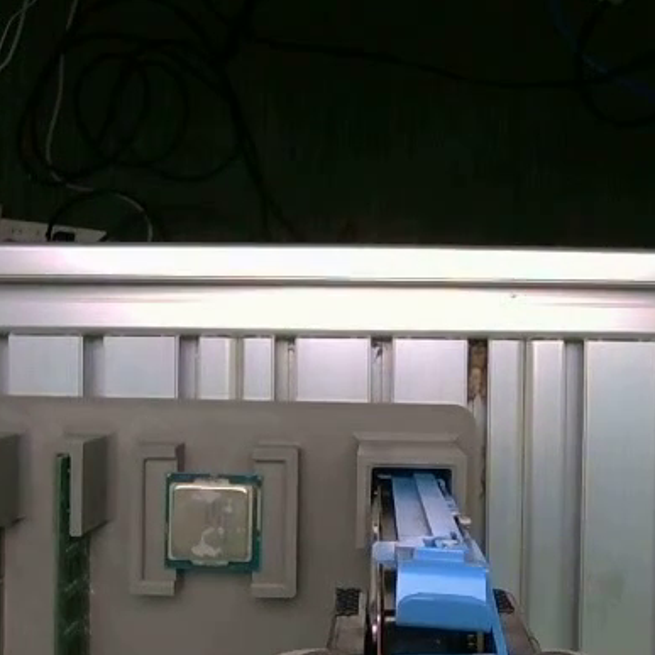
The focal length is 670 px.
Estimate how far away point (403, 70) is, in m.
1.098
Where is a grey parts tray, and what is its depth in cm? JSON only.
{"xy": [148, 620], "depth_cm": 26.8}
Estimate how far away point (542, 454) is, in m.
0.279
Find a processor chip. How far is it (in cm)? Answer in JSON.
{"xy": [212, 510], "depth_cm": 25.6}
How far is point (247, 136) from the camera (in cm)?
110.0
